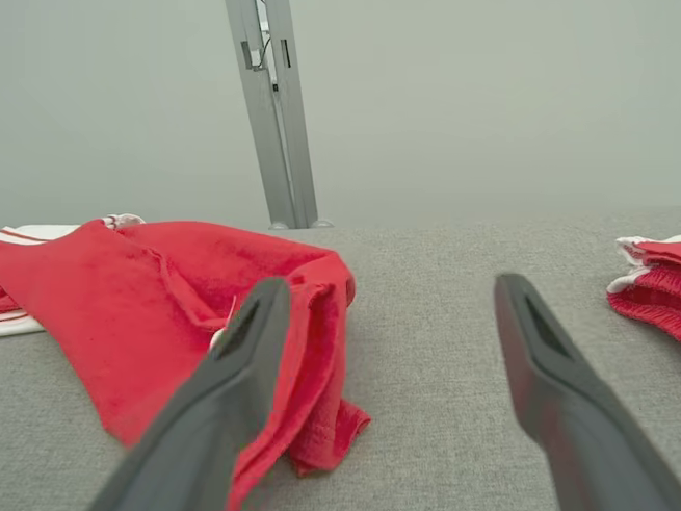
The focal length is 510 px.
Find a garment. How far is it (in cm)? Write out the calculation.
Location: (156, 314)
Endpoints: (108, 431), (241, 229)
Span in the image = √((241 − 108)² + (431 − 229)²) = 242 px
True span ≈ 13.6 cm
Distance from the camera = focal length × true span / span in the image = 510 × 13.6 / 242 = 28.7 cm
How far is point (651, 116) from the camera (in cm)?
70.2
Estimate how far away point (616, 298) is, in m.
0.33
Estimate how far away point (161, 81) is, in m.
0.70
